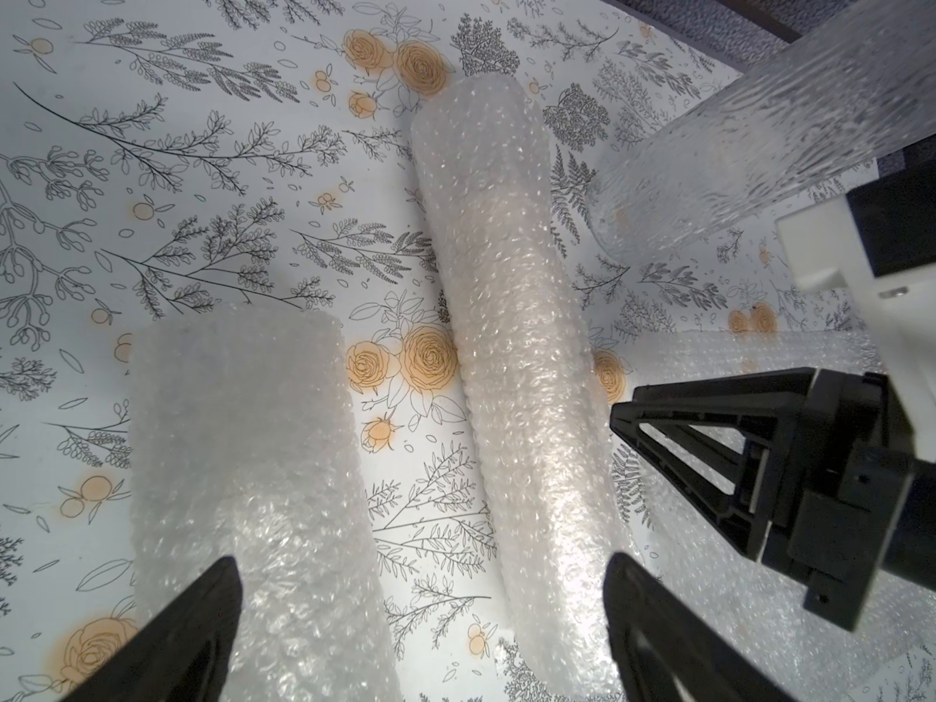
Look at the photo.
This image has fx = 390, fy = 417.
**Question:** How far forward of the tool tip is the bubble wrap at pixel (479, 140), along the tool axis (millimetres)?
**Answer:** ~176 mm

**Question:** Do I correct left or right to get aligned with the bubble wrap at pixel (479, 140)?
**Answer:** Right

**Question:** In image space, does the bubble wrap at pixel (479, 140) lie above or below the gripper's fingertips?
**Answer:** Above

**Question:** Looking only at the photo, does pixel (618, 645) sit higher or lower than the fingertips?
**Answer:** Lower

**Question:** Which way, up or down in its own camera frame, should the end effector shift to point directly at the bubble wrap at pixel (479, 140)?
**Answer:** Up

